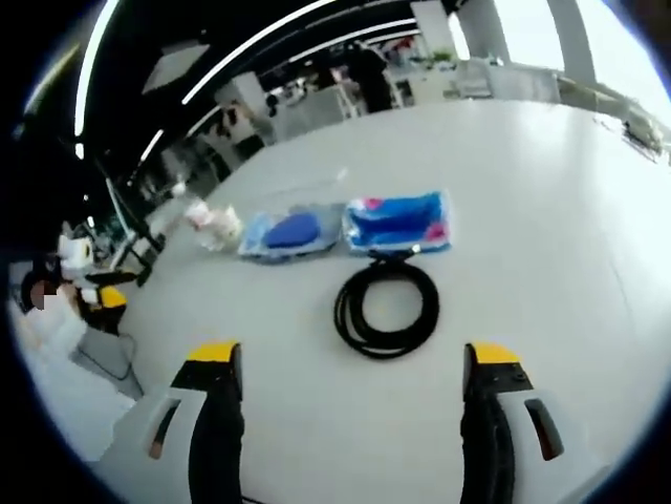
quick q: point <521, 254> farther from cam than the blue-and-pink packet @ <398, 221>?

no

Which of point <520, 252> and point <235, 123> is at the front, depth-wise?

point <520, 252>

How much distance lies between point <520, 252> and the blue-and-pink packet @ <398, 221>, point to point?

159 mm

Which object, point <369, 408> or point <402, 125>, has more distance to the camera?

point <402, 125>

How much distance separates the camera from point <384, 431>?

132 mm

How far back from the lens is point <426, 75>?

2100 mm

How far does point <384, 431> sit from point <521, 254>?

227 mm

